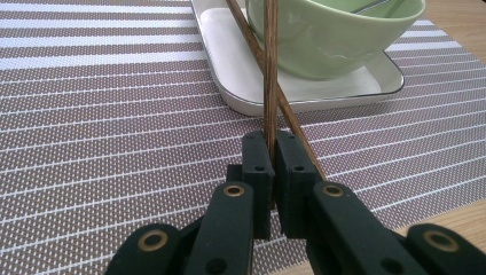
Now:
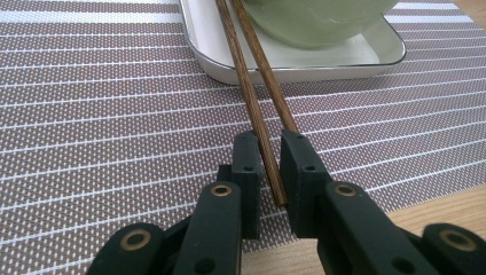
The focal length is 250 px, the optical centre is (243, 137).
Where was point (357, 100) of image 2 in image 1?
[363, 125]
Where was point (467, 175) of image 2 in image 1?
[467, 191]
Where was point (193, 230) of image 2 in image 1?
on the gripper
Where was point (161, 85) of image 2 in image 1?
[190, 118]
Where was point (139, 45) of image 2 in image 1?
[168, 82]
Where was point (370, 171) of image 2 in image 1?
[380, 190]
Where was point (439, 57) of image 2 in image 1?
[434, 82]
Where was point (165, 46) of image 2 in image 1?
[191, 82]
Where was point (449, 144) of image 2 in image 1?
[449, 163]
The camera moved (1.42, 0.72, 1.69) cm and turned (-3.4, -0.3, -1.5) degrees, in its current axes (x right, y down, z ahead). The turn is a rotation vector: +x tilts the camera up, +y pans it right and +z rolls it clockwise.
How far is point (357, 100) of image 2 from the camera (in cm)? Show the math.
Match in image 1: (363, 125)
Lens distortion: small
Without the rotation = (363, 125) rotated by (3.4, 0.3, 1.5) degrees = (366, 113)
Shift in y = 113 - 100 = 13 px
Pixels from centre = 113 - 137 = -24 px
Depth = (focal length * move down - pixels from centre * move ahead) / shift = (250 * 0.72 - (-24) * 1.69) / 13 = (180 - (-40.56)) / 13 = 220.56 / 13 = 17.0 cm
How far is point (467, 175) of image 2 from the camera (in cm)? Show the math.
Match in image 1: (467, 191)
Lens distortion: small
Without the rotation = (467, 191) rotated by (3.4, 0.3, 1.5) degrees = (465, 182)
Shift in y = 182 - 175 = 7 px, too small to triangulate
Depth by eye: about 14.8 cm
